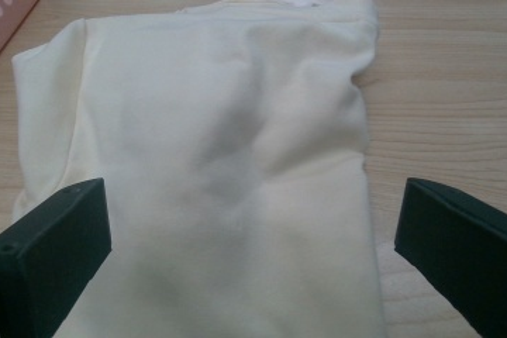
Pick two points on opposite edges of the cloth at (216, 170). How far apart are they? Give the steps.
Real size ≈ 18.0 cm
Opposite edges: (22, 173), (362, 168)
Size in the image = √((362 − 22)² + (173 − 168)²) = 340 px
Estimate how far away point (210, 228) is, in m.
0.13
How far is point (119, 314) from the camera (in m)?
0.10
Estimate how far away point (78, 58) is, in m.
0.17
